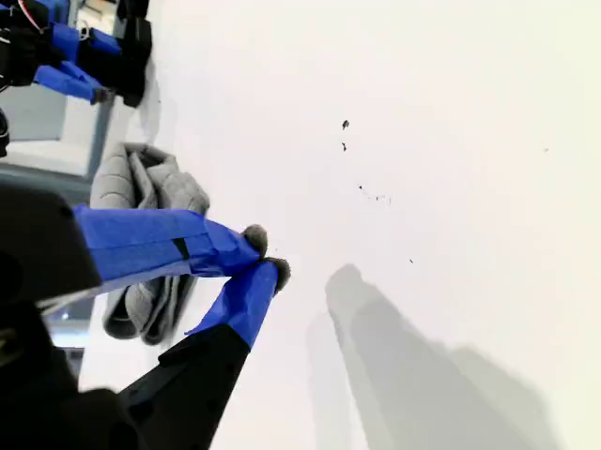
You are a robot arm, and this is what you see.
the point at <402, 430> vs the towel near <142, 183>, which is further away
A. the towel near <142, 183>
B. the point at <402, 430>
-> A. the towel near <142, 183>
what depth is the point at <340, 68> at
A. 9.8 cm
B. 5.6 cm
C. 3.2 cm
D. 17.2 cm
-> D. 17.2 cm
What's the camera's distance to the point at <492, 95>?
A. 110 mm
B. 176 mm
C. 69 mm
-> A. 110 mm
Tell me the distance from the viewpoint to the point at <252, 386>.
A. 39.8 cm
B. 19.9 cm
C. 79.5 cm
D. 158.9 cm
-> B. 19.9 cm
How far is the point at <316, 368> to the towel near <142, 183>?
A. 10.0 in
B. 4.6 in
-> A. 10.0 in
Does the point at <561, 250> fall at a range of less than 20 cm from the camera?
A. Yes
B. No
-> A. Yes
